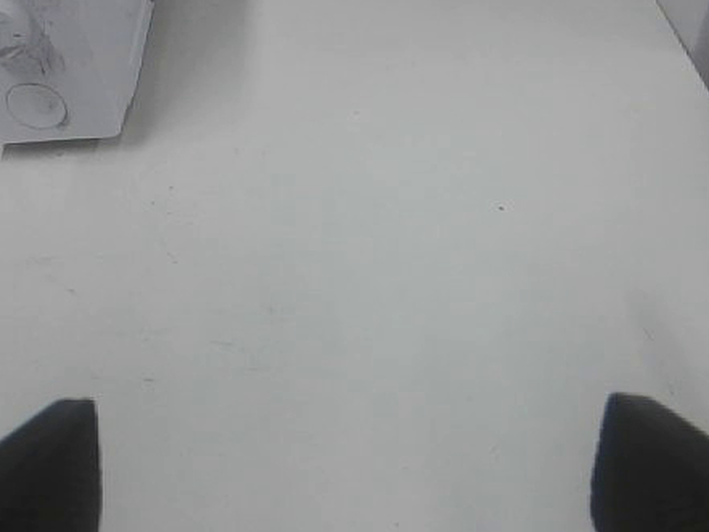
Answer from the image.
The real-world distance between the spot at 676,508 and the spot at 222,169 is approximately 454 mm.
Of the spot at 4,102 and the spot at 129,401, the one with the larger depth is the spot at 4,102.
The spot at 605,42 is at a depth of 601 mm.
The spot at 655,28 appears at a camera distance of 611 mm.
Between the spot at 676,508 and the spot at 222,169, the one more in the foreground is the spot at 676,508.
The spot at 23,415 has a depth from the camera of 413 mm.
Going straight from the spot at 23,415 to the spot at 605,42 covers 470 mm.
